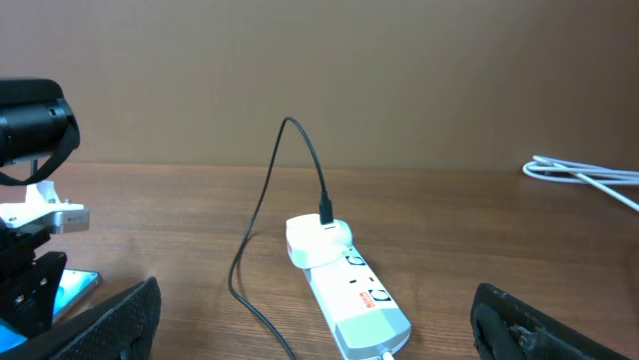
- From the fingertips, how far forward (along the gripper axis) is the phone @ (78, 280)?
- 20.2 cm
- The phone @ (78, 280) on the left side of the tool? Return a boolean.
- True
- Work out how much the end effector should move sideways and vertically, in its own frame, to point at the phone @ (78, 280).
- Left: 26.4 cm and down: 17.8 cm
